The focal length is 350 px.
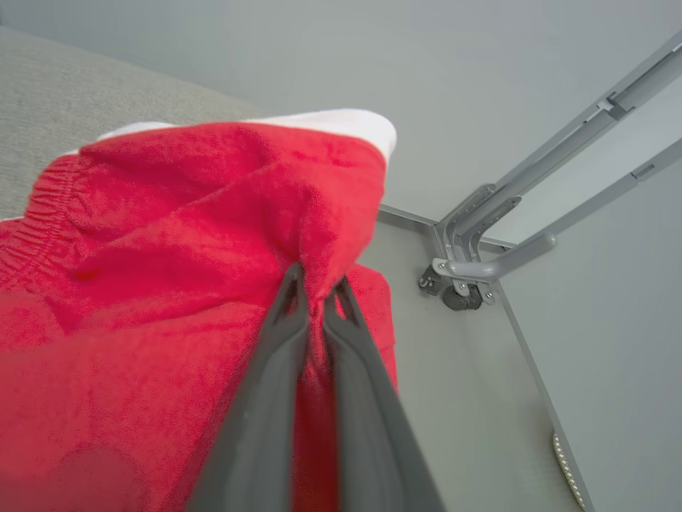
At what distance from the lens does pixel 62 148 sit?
7.44 inches

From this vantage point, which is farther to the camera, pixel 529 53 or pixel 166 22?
pixel 529 53

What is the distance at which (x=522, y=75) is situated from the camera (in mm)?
655

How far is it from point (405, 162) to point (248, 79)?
37.7cm

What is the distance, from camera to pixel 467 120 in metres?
0.719

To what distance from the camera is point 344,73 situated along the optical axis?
1.905ft

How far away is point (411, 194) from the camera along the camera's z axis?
2.870 feet

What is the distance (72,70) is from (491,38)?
0.616m

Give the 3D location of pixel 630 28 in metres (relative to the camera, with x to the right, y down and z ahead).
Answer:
(0.510, -0.401, 0.611)

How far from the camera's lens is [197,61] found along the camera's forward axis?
1.687 feet

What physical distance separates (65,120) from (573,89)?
0.847m

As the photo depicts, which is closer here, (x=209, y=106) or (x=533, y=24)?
(x=209, y=106)

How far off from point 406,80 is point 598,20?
325mm

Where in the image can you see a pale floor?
[469, 398]

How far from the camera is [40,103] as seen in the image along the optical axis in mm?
198

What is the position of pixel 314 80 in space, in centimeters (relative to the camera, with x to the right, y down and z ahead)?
(-4.6, -29.8, 57.9)

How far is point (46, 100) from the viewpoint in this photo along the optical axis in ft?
0.662

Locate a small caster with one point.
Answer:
(455, 298)
